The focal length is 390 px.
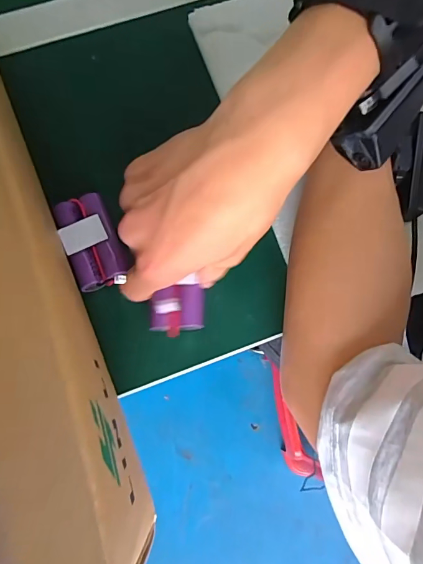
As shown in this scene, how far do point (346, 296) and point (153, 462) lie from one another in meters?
0.846

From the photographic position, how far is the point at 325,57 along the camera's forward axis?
0.168 metres

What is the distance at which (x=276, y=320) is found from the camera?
0.915 feet

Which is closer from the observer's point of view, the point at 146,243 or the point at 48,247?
the point at 146,243

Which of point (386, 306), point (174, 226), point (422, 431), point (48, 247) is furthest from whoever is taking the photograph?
point (48, 247)

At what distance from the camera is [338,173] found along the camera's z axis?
0.768 ft

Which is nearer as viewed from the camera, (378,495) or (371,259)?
(378,495)

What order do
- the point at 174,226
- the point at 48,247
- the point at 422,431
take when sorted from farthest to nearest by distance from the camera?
the point at 48,247 > the point at 174,226 > the point at 422,431

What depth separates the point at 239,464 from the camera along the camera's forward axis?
0.961 metres

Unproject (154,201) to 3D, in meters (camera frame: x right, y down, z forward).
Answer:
(-0.028, -0.040, 0.196)

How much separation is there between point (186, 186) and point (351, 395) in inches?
5.04

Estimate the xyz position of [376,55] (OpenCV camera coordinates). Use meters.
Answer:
(0.071, -0.098, 0.170)

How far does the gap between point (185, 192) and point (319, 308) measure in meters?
0.100

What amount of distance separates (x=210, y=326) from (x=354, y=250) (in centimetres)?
11.1

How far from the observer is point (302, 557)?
0.899 meters

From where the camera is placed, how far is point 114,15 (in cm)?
34.3

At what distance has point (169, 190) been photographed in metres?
0.192

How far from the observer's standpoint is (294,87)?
170 millimetres

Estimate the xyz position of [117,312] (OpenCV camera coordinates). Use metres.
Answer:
(-0.068, 0.022, 0.282)

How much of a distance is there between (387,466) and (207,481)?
871 millimetres

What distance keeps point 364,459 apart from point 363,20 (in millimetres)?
186

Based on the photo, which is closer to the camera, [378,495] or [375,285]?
[378,495]

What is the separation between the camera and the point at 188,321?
0.263m
